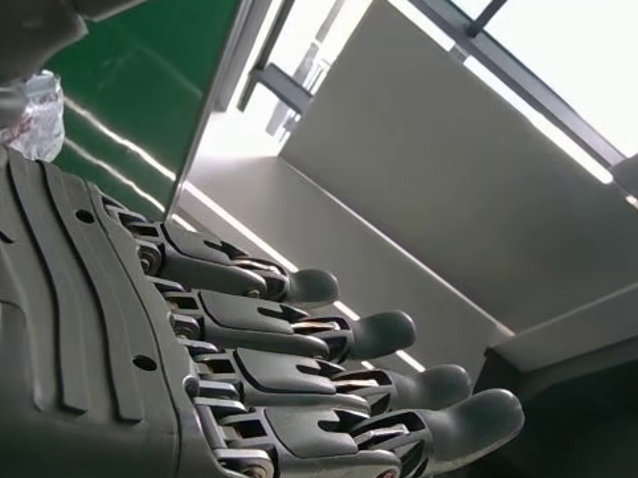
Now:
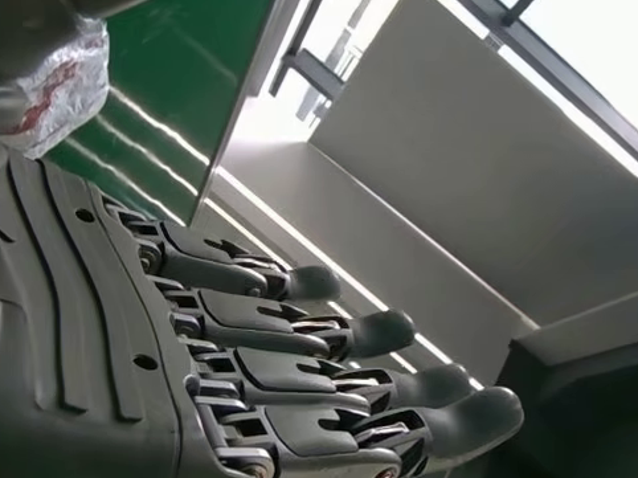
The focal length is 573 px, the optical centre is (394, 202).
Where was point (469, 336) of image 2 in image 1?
[444, 345]
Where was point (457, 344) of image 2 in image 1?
[431, 354]
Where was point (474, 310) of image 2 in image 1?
[449, 319]
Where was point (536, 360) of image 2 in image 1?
[512, 367]
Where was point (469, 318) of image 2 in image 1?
[444, 327]
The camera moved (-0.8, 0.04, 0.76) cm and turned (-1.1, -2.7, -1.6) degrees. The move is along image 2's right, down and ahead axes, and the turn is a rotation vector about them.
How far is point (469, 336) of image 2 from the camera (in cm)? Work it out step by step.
Match in image 1: (444, 345)
Lens distortion: small
Corrected for the turn = (444, 345) rotated by (1.1, 2.7, 1.6) degrees = (467, 336)
Parallax in x = 467 - 469 = -2 px, too small to triangulate
Estimated depth ≈ 384.6 cm
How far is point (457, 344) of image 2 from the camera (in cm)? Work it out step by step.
Match in image 1: (431, 354)
Lens distortion: small
Corrected for the turn = (431, 354) rotated by (1.1, 2.7, 1.6) degrees = (454, 344)
Parallax in x = 454 - 457 = -3 px, too small to triangulate
Estimated depth ≈ 382.1 cm
